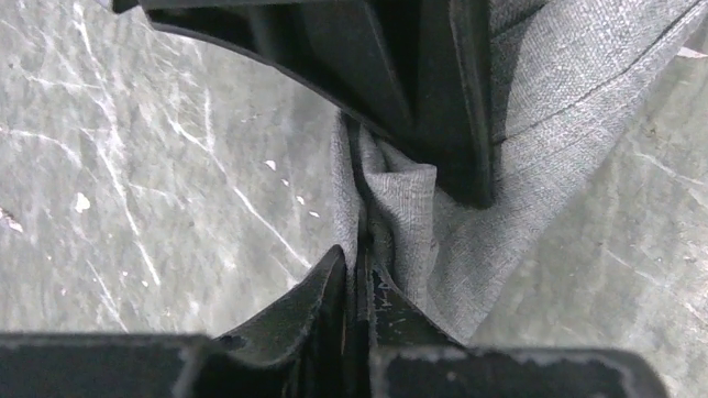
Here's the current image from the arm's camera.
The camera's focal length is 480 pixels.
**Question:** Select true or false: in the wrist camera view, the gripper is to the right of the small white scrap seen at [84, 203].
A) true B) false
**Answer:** A) true

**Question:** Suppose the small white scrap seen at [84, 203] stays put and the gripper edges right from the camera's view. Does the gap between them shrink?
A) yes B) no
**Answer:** B) no

